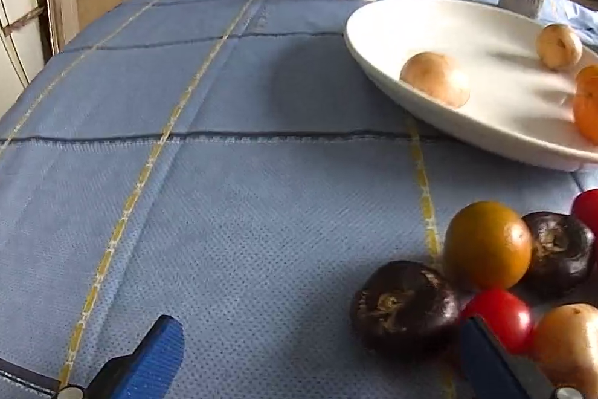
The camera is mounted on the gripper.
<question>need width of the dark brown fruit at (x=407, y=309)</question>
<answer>Around 1.5 in, I'd say.</answer>
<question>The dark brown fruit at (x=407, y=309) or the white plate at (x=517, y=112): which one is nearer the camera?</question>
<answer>That's the dark brown fruit.</answer>
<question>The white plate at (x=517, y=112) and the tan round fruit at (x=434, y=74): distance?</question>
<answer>3.1 in</answer>
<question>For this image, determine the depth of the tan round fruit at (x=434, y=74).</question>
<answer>Looks like 7.9 in.</answer>
